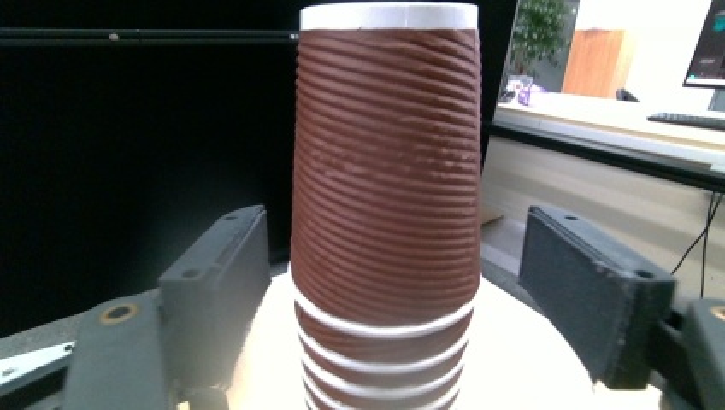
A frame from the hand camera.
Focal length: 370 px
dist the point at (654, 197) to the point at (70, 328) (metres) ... 2.03
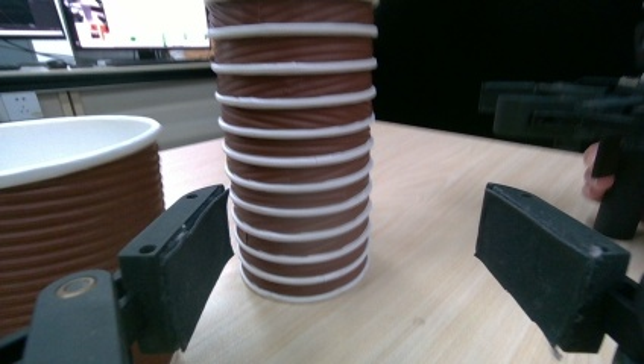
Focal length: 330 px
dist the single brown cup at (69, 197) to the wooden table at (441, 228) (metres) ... 0.24
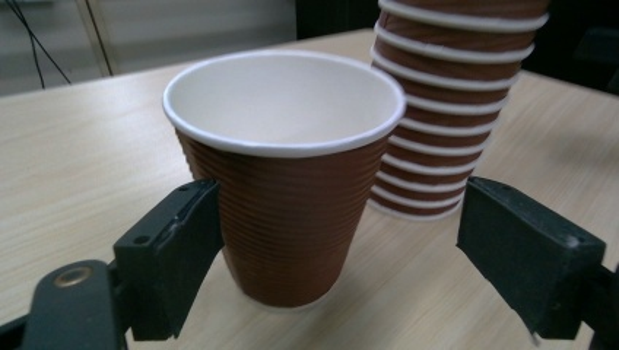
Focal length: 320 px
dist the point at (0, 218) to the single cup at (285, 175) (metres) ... 0.22
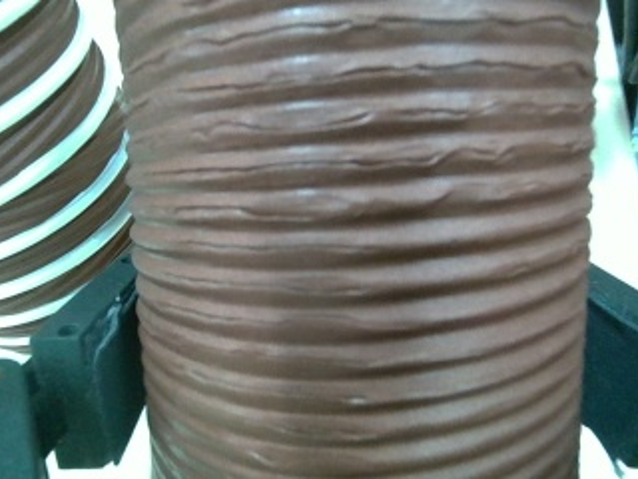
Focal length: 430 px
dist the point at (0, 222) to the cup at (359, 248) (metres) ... 0.10
